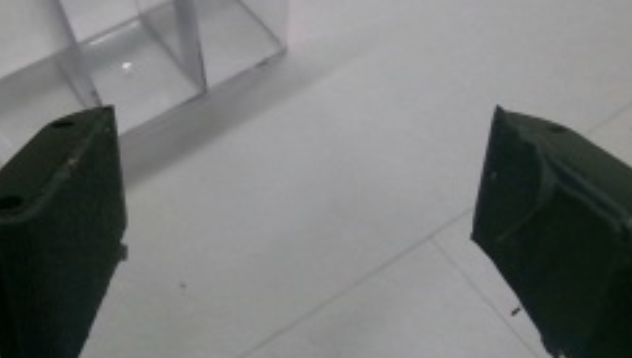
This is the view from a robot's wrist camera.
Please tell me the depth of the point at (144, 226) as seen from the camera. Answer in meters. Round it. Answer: Its depth is about 0.19 m.
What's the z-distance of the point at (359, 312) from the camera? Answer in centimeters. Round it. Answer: Close to 18 cm.
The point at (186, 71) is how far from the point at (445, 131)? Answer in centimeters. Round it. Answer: My estimate is 10 cm.
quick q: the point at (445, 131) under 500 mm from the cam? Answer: Yes.
